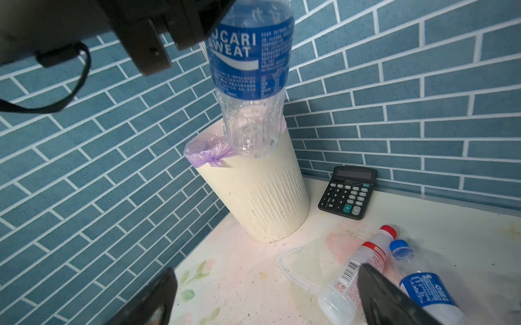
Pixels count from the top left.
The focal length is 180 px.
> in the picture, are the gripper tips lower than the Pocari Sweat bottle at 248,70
Yes.
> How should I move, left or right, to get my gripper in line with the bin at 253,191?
Left!
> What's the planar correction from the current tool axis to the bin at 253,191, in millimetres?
Move 21 mm left and 140 mm down.
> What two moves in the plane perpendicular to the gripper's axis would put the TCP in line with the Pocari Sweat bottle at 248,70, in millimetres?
It's 9 mm left and 88 mm up.
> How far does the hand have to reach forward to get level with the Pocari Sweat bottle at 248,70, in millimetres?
Roughly 76 mm ahead of the tips.
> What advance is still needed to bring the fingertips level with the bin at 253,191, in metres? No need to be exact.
About 0.29 m.
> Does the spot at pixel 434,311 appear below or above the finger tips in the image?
In the image, the spot at pixel 434,311 is below the finger tips.
